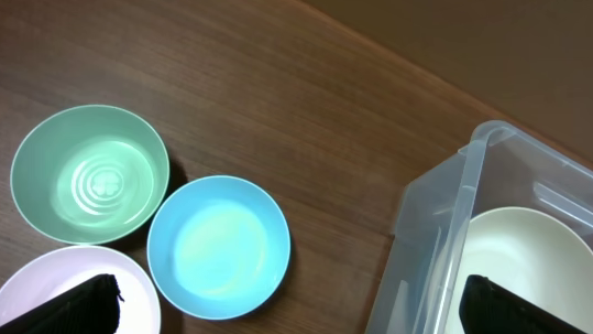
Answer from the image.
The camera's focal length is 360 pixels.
Pulling the white bowl located at x=525, y=249 toward the side edge of the photo it's closest to: right or left?

right

Starting at the middle of the photo, does the path to the pale pink bowl located at x=73, y=264 head towards or away from the left border?

towards

Stitching this image onto the right end of a panorama, would the pale pink bowl located at x=73, y=264 sit nearer the stitch line than the far edge?

yes

